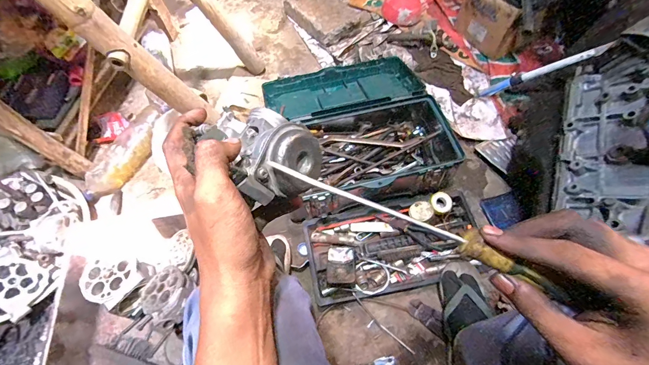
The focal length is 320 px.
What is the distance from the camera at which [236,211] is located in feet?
0.673

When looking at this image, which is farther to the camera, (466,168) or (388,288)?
(466,168)

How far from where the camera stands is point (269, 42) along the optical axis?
117.7 centimetres

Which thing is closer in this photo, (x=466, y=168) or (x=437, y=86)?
(x=466, y=168)

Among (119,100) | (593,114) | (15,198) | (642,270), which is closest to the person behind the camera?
(642,270)

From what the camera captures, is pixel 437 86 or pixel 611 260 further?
pixel 437 86

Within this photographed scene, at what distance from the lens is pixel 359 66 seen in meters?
1.046

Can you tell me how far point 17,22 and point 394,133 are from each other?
0.980 metres

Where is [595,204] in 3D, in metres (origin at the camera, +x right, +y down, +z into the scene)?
(0.489, 0.040, 0.585)

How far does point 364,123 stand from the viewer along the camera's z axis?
2.976 ft

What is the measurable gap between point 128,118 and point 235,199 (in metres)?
0.993

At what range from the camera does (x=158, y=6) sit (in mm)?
1060

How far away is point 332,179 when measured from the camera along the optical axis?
2.811 feet

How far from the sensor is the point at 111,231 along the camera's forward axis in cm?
83.5

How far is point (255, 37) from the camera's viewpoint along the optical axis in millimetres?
1168

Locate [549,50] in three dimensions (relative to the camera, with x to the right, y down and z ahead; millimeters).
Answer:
(764, -449, 1101)

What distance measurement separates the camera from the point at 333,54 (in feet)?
3.674

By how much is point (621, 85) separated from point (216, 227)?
2.719 feet

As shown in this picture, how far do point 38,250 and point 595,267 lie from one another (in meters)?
0.995

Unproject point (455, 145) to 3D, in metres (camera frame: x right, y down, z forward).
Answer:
(0.324, -0.091, 0.802)

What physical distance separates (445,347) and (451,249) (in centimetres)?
21.8

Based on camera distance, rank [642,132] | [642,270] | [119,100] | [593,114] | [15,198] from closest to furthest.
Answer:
[642,270]
[642,132]
[593,114]
[15,198]
[119,100]

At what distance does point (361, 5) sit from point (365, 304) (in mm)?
1069
